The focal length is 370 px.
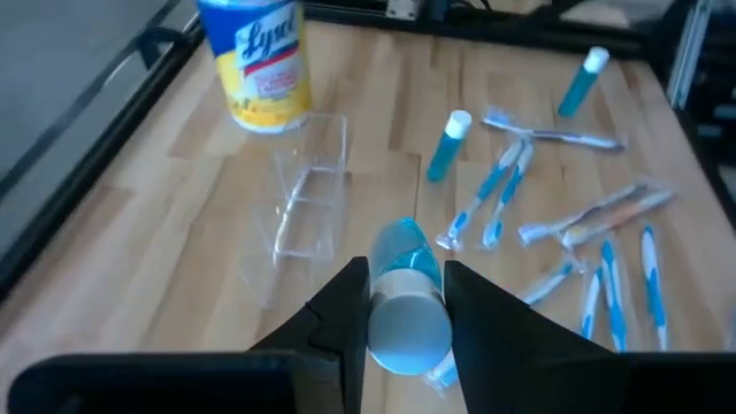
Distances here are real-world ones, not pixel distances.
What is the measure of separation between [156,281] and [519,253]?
37.4 cm

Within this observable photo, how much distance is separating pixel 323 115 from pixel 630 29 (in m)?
0.575

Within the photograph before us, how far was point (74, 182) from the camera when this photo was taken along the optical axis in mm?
408

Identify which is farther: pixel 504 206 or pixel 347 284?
pixel 504 206

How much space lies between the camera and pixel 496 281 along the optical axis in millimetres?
385

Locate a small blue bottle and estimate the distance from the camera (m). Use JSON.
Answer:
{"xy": [409, 248], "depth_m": 0.127}

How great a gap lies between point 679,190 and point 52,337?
2.348ft

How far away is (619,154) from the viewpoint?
1.691ft

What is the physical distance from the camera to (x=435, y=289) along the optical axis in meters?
0.102

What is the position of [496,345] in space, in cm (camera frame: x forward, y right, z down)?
(6.8, 2.3, 2.5)

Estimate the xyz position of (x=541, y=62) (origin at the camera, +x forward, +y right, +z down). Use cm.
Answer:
(64.6, 29.7, -25.9)

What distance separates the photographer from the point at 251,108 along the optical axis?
437 mm

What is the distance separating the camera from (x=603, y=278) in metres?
0.389

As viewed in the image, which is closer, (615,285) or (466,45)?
(615,285)

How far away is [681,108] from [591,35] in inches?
7.64

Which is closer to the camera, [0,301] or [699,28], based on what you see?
[0,301]

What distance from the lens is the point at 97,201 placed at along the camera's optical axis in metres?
0.410

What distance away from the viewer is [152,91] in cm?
50.6
